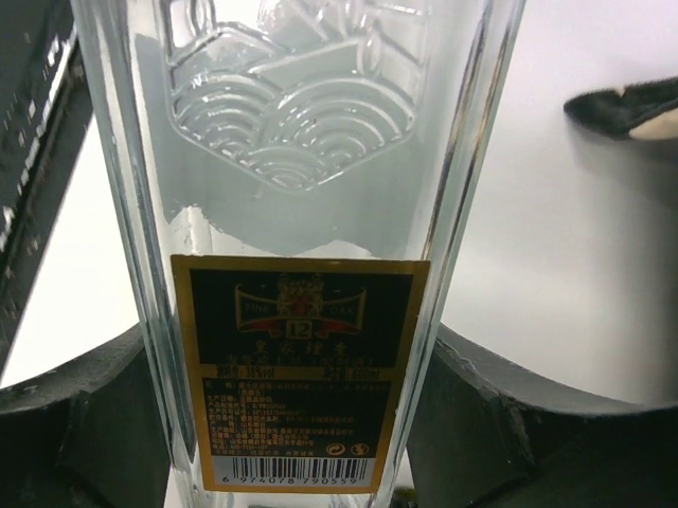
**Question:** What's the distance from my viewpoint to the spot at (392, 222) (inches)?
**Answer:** 2.9 inches

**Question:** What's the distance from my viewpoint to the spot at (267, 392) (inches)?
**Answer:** 3.4 inches

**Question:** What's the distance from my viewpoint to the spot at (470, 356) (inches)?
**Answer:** 3.8 inches

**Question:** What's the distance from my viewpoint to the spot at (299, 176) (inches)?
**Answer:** 2.7 inches

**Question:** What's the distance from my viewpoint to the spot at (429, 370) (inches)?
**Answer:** 4.0 inches

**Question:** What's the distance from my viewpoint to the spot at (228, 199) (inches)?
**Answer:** 2.7 inches

